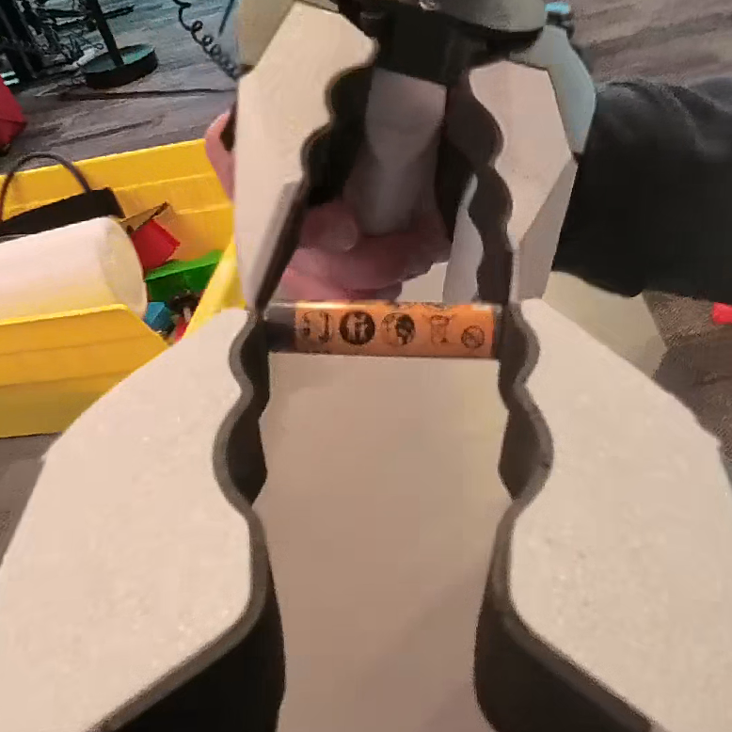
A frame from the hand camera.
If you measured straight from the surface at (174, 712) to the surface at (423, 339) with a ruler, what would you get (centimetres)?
8.5 cm or so.
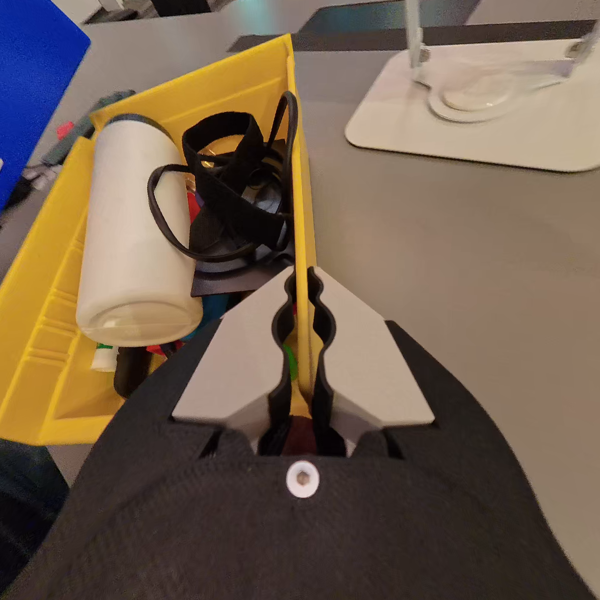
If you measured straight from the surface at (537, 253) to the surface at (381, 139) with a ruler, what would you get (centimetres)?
18.0 cm or so.
